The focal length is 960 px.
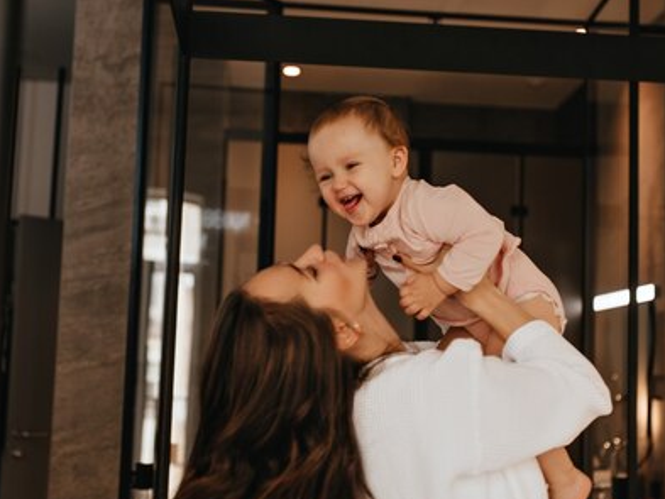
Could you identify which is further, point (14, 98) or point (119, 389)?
point (119, 389)

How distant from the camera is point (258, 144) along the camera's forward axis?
10.1ft

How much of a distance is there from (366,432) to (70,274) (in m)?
2.03

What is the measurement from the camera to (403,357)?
127 centimetres

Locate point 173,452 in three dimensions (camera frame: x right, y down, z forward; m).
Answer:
(-0.51, 0.65, 3.03)

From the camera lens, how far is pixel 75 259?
307cm

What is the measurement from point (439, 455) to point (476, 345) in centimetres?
15

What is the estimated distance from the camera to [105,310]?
307 cm

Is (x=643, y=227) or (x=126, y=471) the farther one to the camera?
(x=643, y=227)

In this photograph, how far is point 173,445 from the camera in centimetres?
297

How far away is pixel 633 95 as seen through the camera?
3031 millimetres

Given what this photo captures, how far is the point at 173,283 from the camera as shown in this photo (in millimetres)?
1641

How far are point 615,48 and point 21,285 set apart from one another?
3.86 m

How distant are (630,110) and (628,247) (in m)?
0.45

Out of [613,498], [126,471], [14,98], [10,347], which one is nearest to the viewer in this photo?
[14,98]

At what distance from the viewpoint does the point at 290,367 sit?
4.02 feet

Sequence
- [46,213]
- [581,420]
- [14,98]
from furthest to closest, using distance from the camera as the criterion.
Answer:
[46,213]
[581,420]
[14,98]

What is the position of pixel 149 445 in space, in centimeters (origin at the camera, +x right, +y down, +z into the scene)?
(-50, 54, 263)

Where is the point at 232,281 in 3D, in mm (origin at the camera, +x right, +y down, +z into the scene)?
(-316, 102, 3031)

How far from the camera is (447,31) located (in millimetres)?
1293

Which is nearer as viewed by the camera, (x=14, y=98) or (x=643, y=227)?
(x=14, y=98)

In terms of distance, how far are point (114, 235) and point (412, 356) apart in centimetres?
200

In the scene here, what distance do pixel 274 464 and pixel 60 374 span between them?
1.95 m
